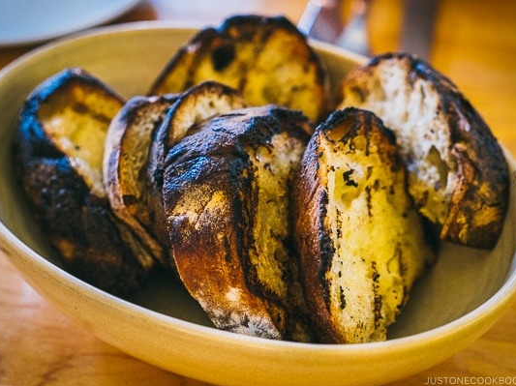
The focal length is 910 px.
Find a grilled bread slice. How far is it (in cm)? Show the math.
Pixel: (238, 219)
Endpoints: (230, 112), (250, 335)
Span in pixels = sqrt((250 - 230)^2 + (335 - 112)^2) = 224 px
Physical span: about 9.0 cm
Distance from the camera = focal length * physical span / span in pixels = 910 * 9.0 / 224 = 36.6 cm
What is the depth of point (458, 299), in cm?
40.2
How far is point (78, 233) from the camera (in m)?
0.412
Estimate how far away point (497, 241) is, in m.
0.403
